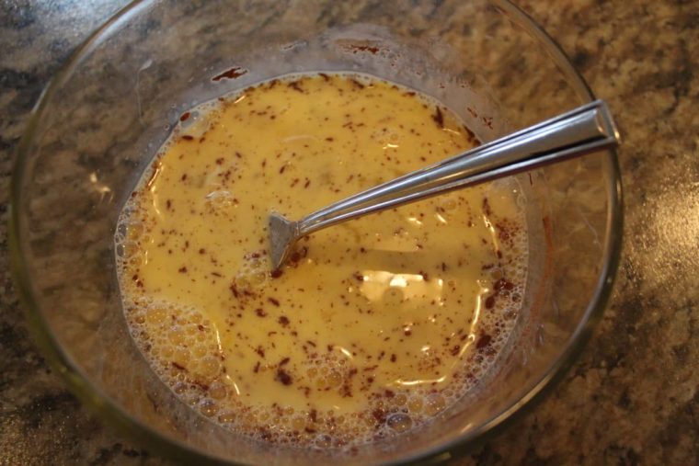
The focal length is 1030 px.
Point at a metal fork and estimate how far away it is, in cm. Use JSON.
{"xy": [462, 172], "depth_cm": 35.2}
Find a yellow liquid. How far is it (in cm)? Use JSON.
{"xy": [338, 281], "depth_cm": 42.2}
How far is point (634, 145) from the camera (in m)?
0.46
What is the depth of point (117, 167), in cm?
45.6
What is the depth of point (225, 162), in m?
0.46
